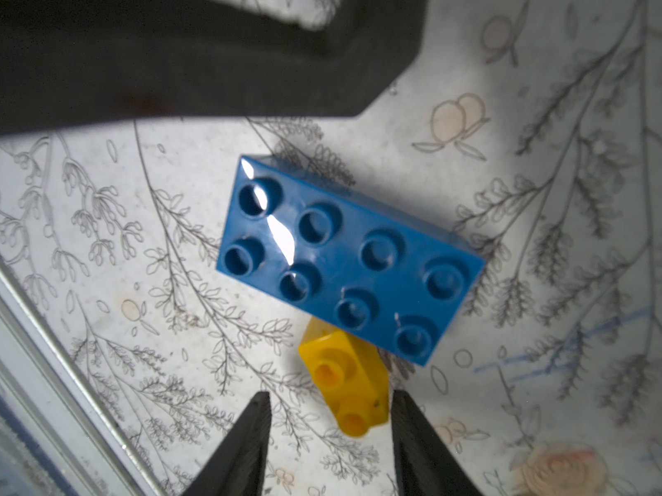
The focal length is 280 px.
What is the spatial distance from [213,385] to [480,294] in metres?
0.109

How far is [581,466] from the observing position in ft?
0.314

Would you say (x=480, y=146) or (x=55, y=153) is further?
(x=55, y=153)

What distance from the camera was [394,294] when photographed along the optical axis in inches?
2.77

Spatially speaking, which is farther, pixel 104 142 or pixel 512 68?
pixel 104 142

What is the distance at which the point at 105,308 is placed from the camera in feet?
0.384

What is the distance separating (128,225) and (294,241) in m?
0.074

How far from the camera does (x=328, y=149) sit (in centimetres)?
8.2

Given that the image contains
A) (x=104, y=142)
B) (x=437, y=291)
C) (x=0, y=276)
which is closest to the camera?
(x=437, y=291)

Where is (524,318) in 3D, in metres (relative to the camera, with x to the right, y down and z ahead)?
(0.059, 0.020, 0.085)

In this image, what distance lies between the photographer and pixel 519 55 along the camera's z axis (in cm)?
6.8

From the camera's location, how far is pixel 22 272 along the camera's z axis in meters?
0.121

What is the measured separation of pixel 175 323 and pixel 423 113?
0.374 ft

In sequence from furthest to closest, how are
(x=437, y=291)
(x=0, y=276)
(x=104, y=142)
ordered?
(x=0, y=276), (x=104, y=142), (x=437, y=291)

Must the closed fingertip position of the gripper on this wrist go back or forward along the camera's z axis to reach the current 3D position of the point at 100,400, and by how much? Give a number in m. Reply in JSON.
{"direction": "forward", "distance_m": 0.039}

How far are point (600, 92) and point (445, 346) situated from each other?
7.5 centimetres

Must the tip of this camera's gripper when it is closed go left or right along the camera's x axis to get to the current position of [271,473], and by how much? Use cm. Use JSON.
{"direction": "left", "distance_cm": 2.7}

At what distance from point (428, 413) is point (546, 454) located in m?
0.041

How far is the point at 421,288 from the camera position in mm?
69

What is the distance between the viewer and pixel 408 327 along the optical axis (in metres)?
0.068

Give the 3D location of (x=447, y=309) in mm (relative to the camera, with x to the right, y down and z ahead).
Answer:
(29, 14, 69)

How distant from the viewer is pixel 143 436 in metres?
0.136

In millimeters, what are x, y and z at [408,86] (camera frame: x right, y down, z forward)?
(21, -40, 74)

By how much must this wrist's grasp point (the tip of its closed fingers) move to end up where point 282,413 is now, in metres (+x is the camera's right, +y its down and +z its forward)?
(-0.020, 0.013, 0.020)

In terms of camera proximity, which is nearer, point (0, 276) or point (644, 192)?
point (644, 192)

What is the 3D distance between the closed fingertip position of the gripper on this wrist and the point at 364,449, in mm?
33

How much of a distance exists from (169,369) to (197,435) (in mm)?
33
